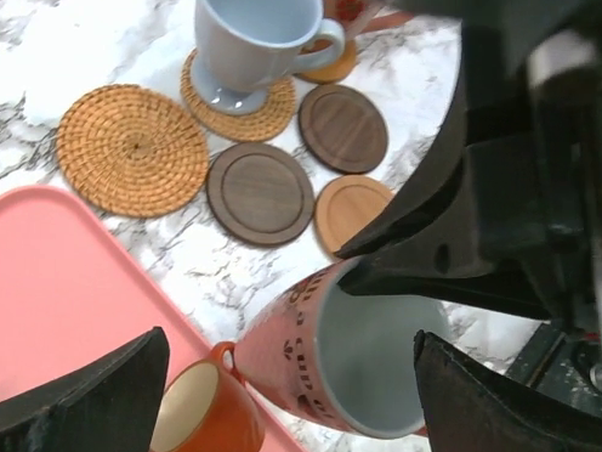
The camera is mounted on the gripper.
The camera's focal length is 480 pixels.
The distance from the fingertips to the woven coaster at (132,156) is 26.2 cm.
In this image, the grey-white cup at (243,46) sits on the gripper's left.
In the gripper's forward direction, the gap from the tips to the wooden coaster at (260,190) measures 22.1 cm.
To line up with the tray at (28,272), the gripper must shift left.
